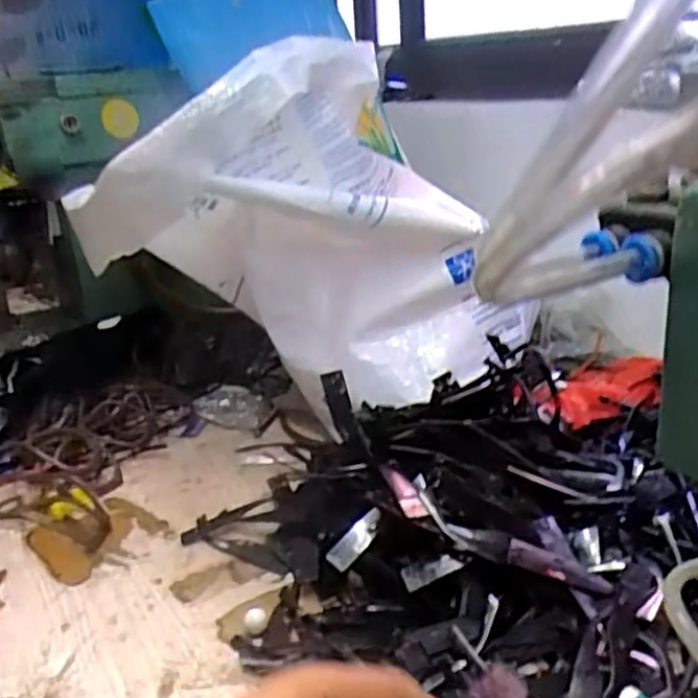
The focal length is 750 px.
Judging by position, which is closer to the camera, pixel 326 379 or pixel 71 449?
pixel 326 379

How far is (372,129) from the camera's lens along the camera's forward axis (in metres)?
1.02

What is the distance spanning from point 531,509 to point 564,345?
455mm

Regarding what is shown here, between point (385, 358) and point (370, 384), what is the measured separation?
0.107ft

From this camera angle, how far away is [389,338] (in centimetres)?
82.8

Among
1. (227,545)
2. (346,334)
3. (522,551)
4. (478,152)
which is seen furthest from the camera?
(478,152)

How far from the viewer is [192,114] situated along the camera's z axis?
0.68 m

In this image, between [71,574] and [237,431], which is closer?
[71,574]

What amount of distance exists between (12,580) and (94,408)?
275mm

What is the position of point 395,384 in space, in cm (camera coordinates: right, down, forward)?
(5.1, 3.9, 82.4)

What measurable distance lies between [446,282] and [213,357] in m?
0.41

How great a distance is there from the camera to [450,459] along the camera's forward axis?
26.56 inches

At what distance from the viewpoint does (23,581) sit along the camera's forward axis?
2.309ft

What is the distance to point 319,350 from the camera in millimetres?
849

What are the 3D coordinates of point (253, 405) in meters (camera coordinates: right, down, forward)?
(-0.128, 0.076, 1.000)

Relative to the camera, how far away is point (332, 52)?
0.70 meters

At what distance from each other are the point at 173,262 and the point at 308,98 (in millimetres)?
268

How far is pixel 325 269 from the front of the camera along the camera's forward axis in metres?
0.83

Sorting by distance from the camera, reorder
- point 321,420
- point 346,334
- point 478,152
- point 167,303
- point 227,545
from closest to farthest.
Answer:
point 227,545
point 346,334
point 321,420
point 167,303
point 478,152

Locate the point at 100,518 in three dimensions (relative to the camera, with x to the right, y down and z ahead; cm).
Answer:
(-26.2, 17.9, 78.8)

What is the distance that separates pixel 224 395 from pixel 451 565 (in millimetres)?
474

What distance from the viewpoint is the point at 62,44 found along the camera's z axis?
167.5 centimetres
